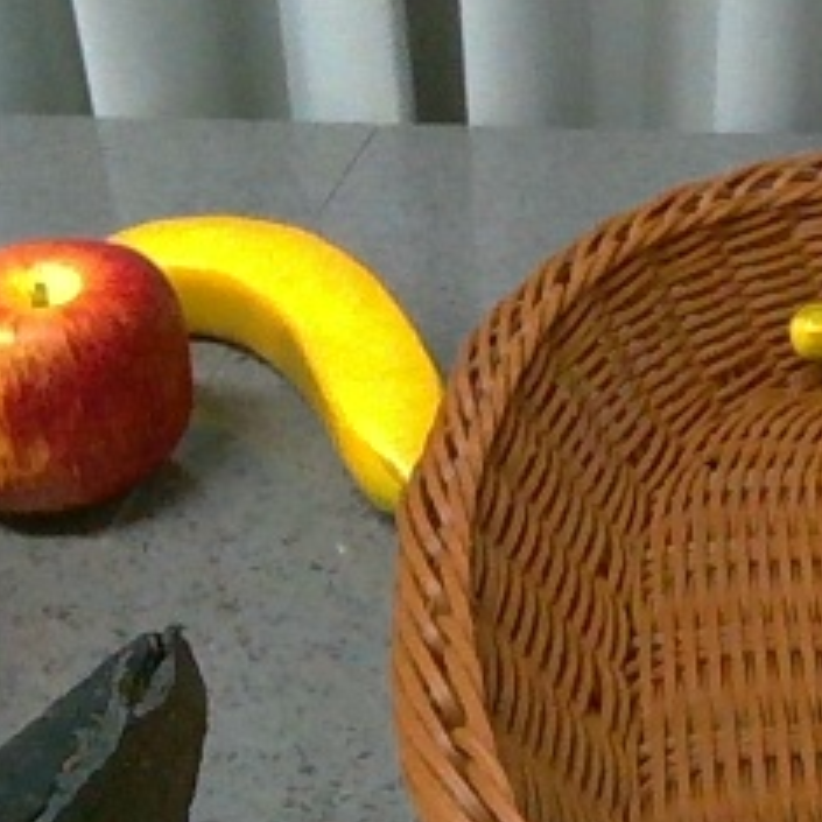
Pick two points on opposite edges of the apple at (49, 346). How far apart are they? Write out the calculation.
Real span ≈ 7.2 cm
Edges: (40, 243), (64, 508)
Span in pixels = √((64 - 40)² + (508 - 243)²) = 266 px
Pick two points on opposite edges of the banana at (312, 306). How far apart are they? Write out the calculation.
Real span ≈ 4.1 cm
Edges: (263, 360), (356, 259)
Span in pixels = √((356 - 263)² + (360 - 259)²) = 137 px
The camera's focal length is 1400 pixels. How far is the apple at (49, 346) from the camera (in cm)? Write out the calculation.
Distance from the camera = focal length · real span / span in pixels = 1400 · 7.2 / 266 = 37.9 cm
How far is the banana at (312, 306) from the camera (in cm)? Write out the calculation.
Distance from the camera = focal length · real span / span in pixels = 1400 · 4.1 / 137 = 41.9 cm
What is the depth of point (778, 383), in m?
0.411
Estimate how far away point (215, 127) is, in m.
0.644
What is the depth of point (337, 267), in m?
0.426
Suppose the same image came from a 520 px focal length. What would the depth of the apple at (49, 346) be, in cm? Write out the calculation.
Distance from the camera = focal length · real span / span in pixels = 520 · 7.2 / 266 = 14.1 cm
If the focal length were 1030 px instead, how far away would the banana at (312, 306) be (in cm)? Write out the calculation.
Distance from the camera = focal length · real span / span in pixels = 1030 · 4.1 / 137 = 30.8 cm
